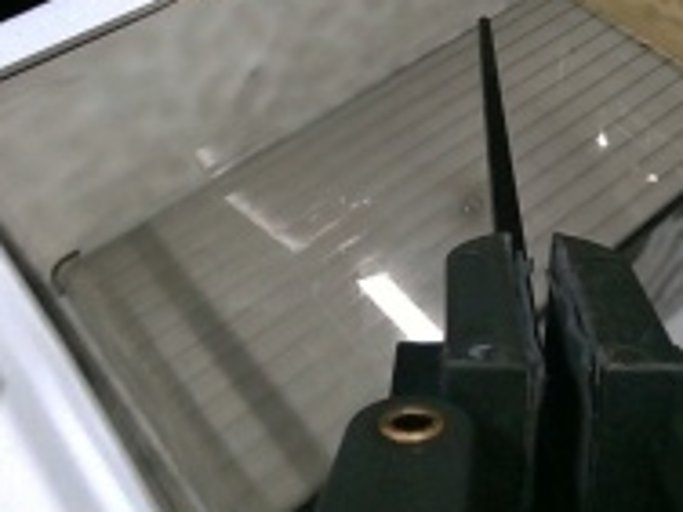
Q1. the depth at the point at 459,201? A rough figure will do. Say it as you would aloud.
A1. Twenty-eight centimetres.

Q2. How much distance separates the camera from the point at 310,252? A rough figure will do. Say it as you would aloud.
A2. Twenty-eight centimetres.

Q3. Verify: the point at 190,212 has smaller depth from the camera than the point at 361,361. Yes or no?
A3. No.

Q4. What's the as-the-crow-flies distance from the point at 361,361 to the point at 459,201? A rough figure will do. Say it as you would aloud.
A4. Seven centimetres.

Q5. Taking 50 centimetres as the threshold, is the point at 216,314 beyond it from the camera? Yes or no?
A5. No.

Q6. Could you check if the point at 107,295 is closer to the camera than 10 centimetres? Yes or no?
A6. No.

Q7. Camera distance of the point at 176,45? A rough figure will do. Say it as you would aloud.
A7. Twenty-six centimetres.

